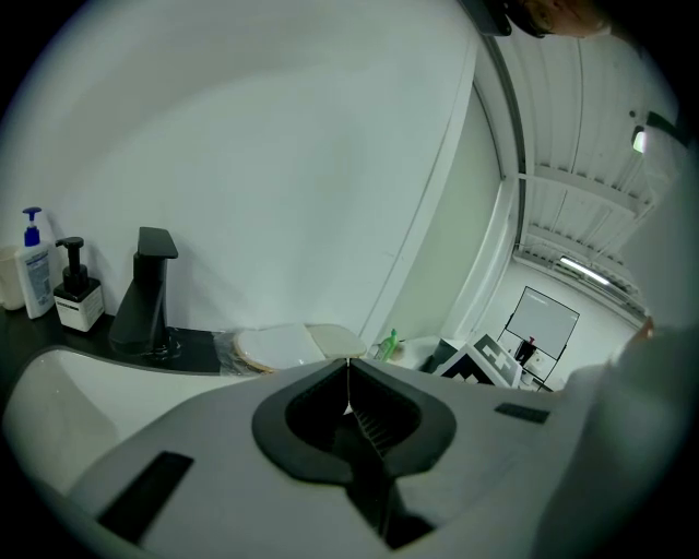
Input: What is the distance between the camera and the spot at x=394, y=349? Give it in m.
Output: about 1.049m
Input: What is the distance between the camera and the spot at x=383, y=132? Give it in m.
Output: about 0.296m
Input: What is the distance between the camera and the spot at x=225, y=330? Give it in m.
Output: about 0.280m
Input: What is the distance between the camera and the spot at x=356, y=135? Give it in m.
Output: about 0.272m
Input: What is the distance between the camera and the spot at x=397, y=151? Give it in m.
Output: about 0.336m
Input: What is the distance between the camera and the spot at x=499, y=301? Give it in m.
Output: about 3.181m
